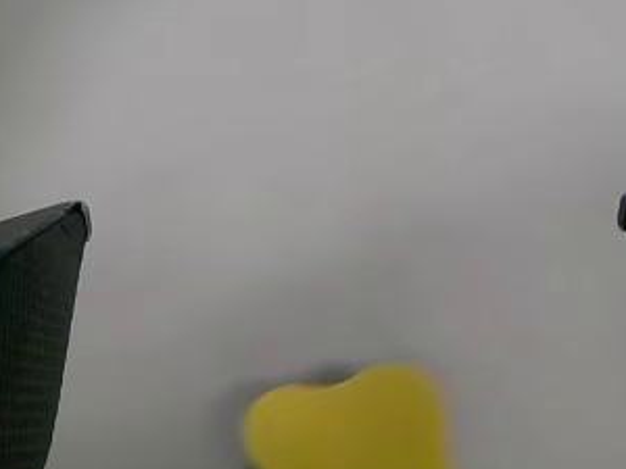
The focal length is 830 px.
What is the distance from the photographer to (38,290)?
8.6 centimetres

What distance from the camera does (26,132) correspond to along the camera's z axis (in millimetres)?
212

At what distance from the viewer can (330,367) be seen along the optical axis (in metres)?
0.198

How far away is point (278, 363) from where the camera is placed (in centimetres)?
19.8

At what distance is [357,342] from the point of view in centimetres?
19.9

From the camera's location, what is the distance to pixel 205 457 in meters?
0.189

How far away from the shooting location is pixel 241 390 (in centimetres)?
19.5

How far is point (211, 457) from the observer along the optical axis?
18.9 centimetres
